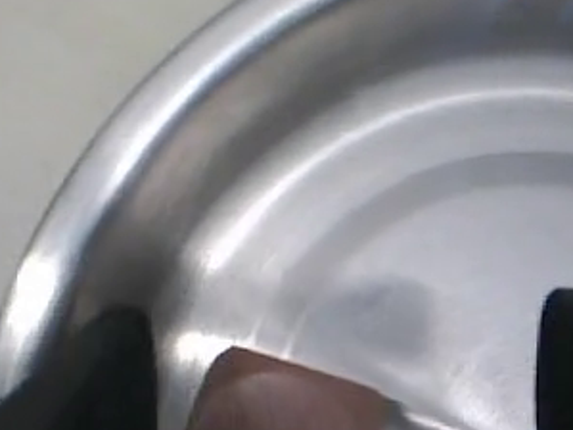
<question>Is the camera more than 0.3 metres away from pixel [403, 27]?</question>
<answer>no</answer>
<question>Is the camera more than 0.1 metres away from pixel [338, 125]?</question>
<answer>yes</answer>
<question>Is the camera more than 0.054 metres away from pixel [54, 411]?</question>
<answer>yes</answer>
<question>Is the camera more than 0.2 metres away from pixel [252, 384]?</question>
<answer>no</answer>
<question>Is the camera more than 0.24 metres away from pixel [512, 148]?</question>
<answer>no</answer>
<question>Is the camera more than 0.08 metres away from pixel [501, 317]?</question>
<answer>yes</answer>
